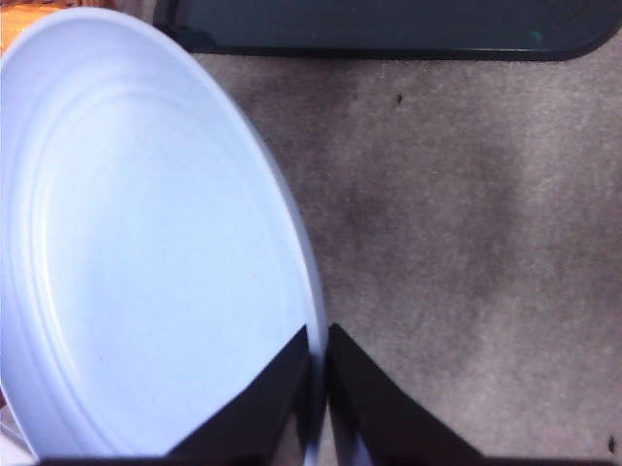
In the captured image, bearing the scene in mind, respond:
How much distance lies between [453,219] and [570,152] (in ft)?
0.170

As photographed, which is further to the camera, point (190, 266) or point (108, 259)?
point (108, 259)

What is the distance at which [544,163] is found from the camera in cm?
18.1

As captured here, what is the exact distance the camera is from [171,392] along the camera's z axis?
0.585ft

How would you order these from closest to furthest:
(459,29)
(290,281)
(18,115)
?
(290,281), (18,115), (459,29)

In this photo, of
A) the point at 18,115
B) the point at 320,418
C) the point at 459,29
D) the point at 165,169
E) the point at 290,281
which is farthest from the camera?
the point at 459,29

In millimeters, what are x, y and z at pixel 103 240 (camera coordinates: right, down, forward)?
(-93, 4, 191)

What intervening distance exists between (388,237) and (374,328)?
0.141 feet

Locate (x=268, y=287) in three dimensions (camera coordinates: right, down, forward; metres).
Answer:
(-0.015, 0.017, 0.134)

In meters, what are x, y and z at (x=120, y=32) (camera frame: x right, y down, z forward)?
(-0.059, -0.060, 0.132)

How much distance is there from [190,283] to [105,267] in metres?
0.058

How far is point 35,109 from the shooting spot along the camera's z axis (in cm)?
17.6

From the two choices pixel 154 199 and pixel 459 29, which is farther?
pixel 459 29

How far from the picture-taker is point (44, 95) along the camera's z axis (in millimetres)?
170

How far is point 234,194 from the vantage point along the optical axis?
13.5 centimetres

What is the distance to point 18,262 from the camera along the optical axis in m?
0.213

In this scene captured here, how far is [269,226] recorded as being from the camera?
12.8 cm

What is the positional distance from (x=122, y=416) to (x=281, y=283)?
12.3 centimetres

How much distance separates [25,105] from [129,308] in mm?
91

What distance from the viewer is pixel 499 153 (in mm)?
189

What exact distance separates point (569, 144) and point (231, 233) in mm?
138

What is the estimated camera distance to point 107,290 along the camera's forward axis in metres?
0.196

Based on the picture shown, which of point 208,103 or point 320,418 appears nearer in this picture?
point 320,418
